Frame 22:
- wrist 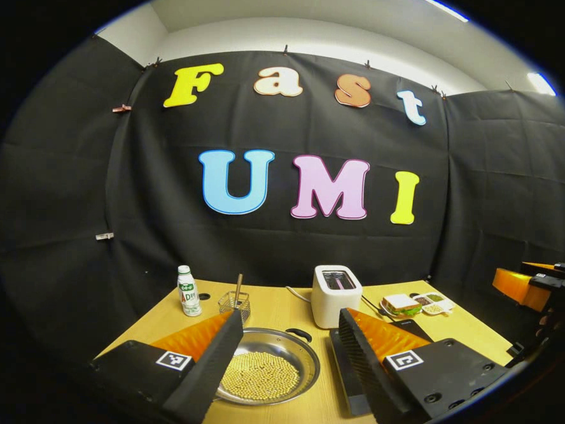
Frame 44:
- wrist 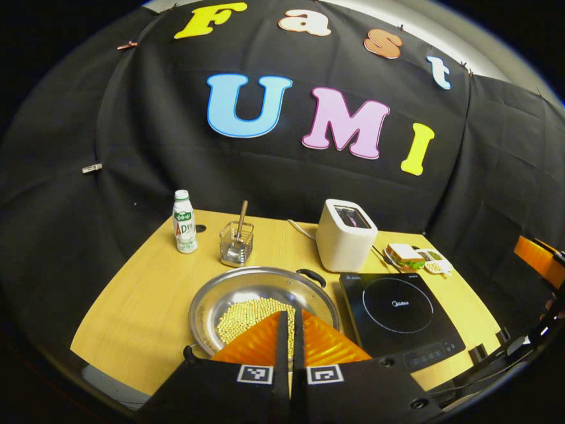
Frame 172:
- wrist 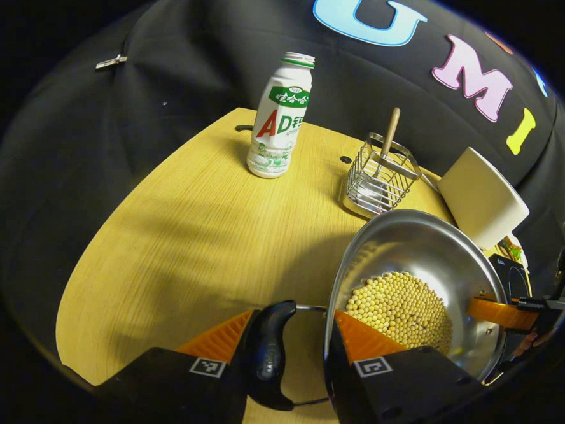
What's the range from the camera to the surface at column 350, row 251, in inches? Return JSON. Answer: {"result_in": 5.7}
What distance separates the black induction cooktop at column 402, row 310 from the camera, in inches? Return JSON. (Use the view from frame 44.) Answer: {"result_in": 13.5}
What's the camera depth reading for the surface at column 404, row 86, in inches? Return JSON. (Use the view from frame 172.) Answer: {"result_in": 16.2}
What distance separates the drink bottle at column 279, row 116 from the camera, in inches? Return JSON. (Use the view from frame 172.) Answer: {"result_in": 8.3}
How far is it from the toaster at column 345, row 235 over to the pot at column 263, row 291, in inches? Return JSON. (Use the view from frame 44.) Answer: {"result_in": 9.9}
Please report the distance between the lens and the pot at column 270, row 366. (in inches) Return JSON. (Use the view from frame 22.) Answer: {"result_in": 14.3}
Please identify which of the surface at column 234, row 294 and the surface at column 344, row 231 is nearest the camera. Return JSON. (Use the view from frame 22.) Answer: {"result": "surface at column 234, row 294"}
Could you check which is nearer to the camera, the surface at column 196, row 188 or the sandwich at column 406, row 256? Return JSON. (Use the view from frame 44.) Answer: {"result": "sandwich at column 406, row 256"}
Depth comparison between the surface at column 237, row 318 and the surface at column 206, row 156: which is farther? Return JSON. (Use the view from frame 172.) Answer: {"result": "surface at column 206, row 156"}
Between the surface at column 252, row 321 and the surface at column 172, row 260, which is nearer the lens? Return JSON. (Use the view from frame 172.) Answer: {"result": "surface at column 252, row 321"}
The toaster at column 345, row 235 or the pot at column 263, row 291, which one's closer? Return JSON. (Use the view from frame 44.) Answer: {"result": "pot"}
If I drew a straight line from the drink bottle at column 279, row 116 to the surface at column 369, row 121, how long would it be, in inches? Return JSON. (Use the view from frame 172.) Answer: {"result_in": 18.2}
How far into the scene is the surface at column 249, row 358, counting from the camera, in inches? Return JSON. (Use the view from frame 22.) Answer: {"result_in": 15.3}
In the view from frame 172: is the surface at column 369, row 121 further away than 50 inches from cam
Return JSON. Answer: {"result": false}
